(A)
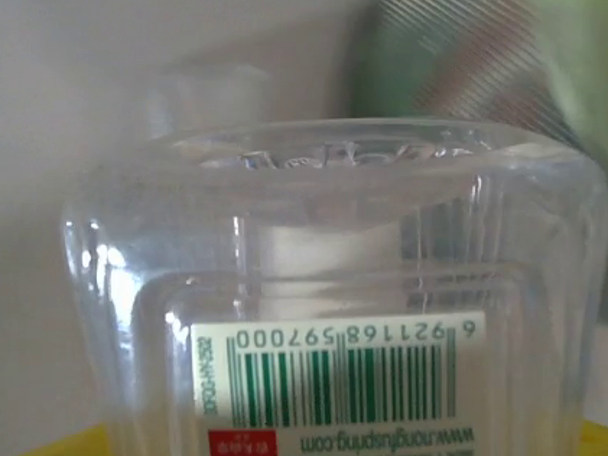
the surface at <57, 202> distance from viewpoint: 0.260 m
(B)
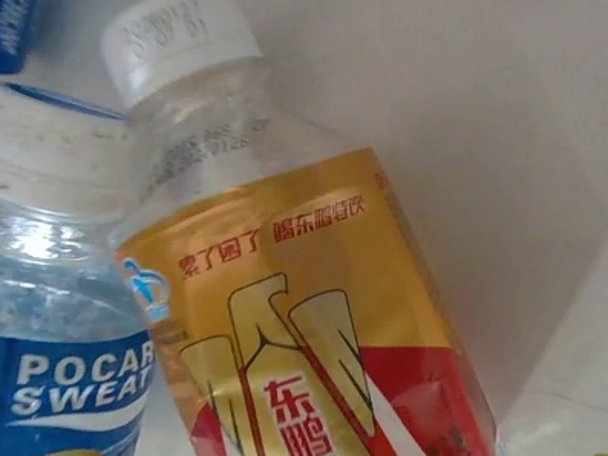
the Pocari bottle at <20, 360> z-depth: 0.115 m
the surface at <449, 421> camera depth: 0.104 m
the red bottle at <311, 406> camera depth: 0.100 m
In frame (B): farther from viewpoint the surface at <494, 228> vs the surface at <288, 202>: the surface at <494, 228>
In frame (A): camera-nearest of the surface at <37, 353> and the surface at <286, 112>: the surface at <37, 353>
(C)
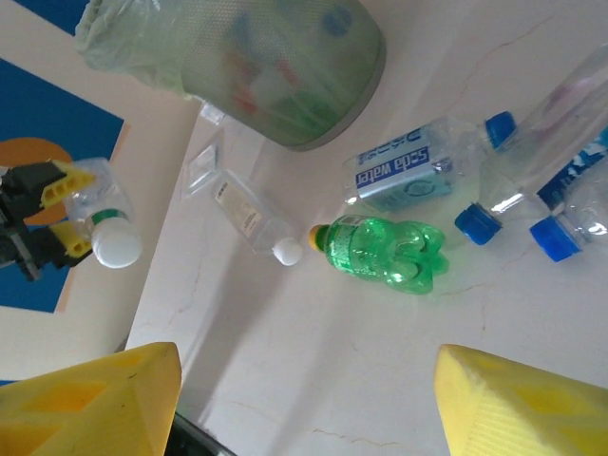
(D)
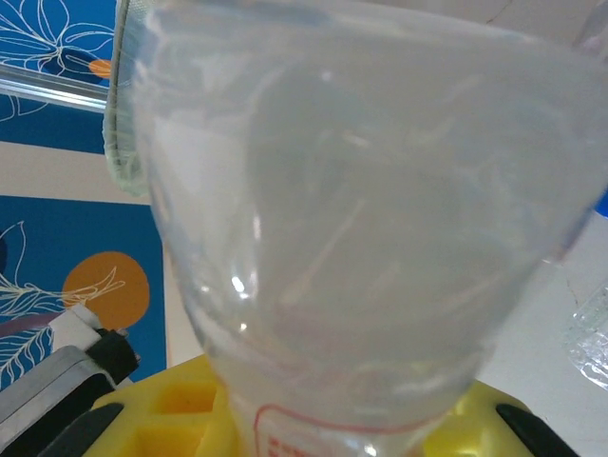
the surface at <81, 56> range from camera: 0.712 m
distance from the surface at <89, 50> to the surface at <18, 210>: 0.331 m
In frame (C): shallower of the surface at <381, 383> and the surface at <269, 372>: the surface at <381, 383>
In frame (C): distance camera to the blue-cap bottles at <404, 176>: 0.334 m
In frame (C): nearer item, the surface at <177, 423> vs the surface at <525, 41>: the surface at <525, 41>
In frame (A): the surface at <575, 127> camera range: 0.200 m
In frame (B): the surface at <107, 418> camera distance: 0.129 m
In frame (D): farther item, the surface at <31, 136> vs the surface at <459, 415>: the surface at <31, 136>
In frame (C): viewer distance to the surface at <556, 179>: 0.256 m
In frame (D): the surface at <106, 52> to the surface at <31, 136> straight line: 0.228 m
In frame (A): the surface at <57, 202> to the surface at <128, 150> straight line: 0.040 m
